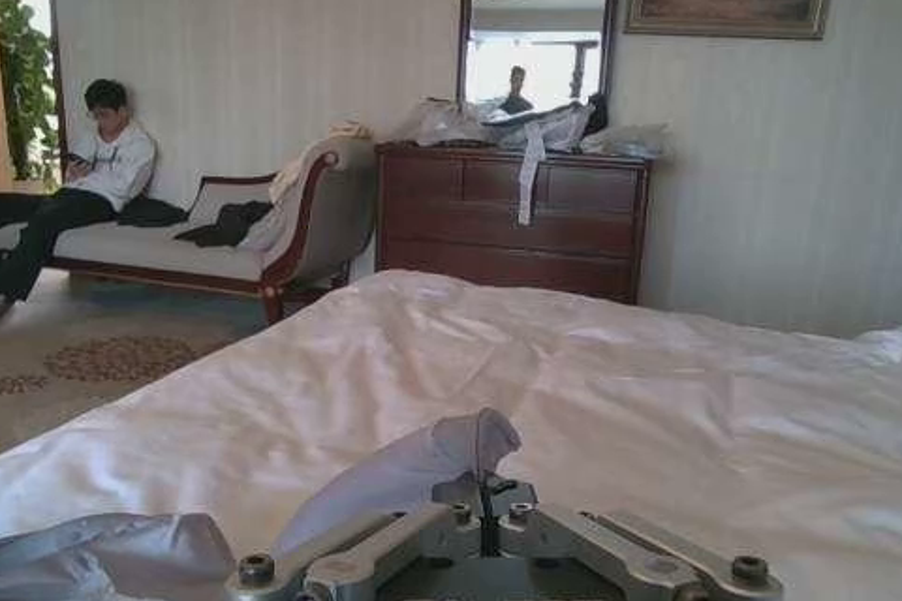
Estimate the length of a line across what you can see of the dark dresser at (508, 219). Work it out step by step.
True span: about 114.0 cm
Opposite edges: (380, 208), (644, 231)
Apparent span = sqrt((644 - 380)^2 + (231 - 208)^2) = 265 px
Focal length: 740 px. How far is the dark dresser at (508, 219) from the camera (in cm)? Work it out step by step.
Distance = focal length * true span / apparent span = 740 * 114.0 / 265 = 318.3 cm
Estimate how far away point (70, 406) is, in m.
2.516
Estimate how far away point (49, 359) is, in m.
2.959
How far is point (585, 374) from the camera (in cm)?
113.9
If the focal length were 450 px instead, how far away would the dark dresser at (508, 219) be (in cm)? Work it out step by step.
Distance = focal length * true span / apparent span = 450 * 114.0 / 265 = 193.6 cm
